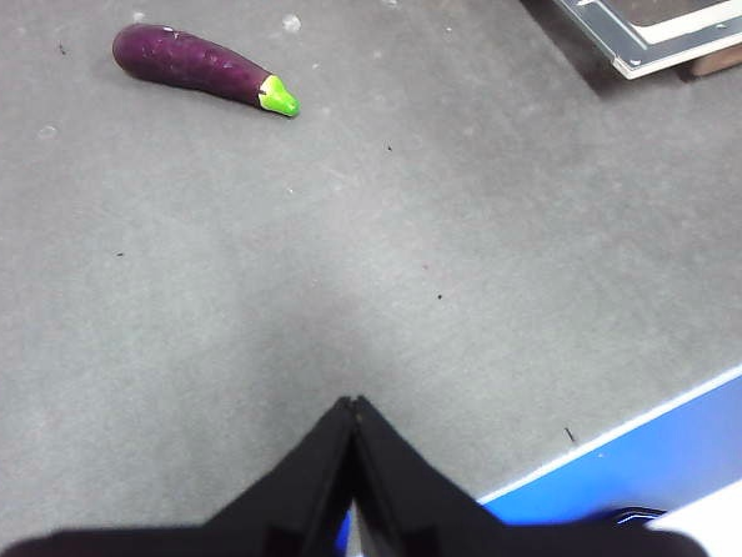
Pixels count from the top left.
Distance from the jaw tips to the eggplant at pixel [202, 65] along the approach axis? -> 379 mm
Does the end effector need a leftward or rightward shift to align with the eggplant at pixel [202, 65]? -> left
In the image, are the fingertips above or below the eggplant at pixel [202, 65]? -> below
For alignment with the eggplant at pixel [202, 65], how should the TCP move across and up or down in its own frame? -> 118 mm left; 87 mm up
